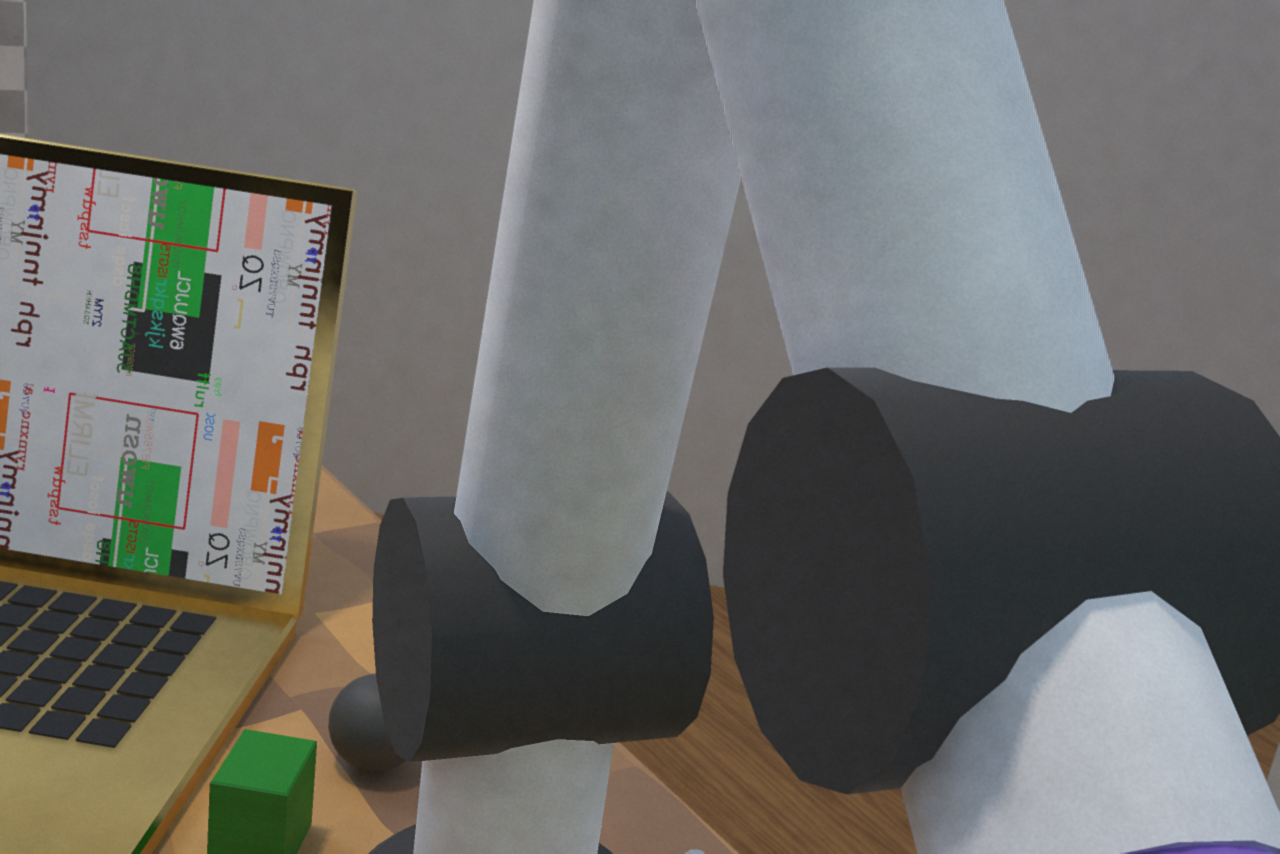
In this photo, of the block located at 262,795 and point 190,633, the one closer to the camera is the block located at 262,795.
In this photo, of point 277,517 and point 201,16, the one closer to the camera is point 277,517.
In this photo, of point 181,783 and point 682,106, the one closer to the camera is point 682,106.
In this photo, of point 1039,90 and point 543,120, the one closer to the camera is point 543,120.
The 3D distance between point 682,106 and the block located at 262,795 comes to 31 cm.
